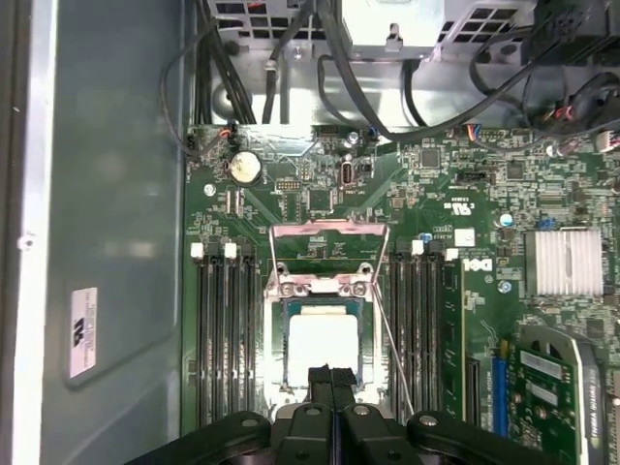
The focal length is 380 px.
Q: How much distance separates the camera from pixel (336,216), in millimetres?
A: 255 mm
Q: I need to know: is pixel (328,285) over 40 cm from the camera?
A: No
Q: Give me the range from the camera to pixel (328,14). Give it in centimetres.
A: 18.8 cm
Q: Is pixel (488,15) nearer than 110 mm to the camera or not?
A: No
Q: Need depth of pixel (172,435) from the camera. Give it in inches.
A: 9.5 in
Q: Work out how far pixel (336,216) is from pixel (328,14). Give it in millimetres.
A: 118 mm
